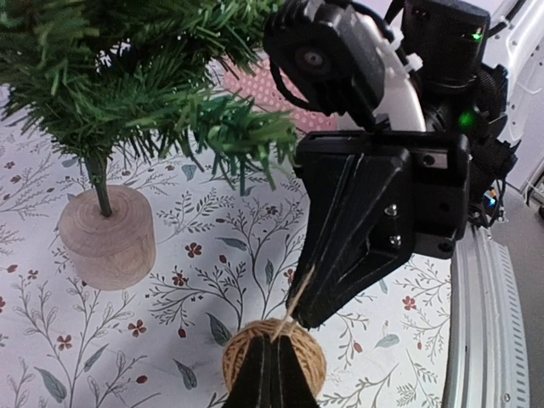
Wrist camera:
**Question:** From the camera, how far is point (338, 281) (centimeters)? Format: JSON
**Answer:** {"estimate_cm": 13.1}

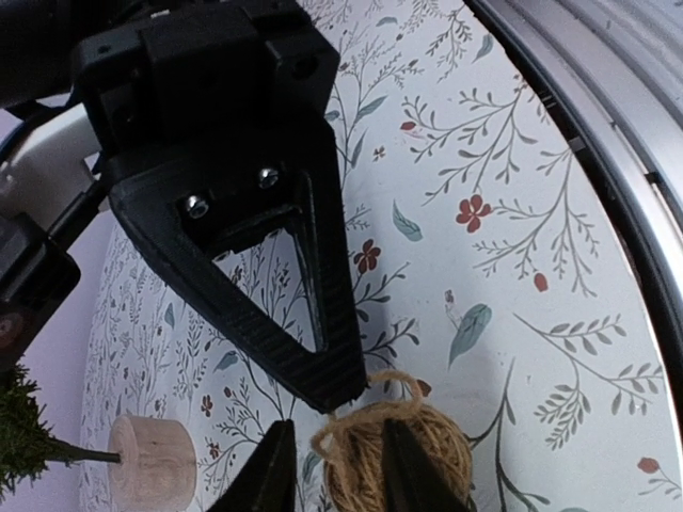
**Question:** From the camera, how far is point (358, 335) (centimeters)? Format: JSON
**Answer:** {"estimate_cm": 9.7}

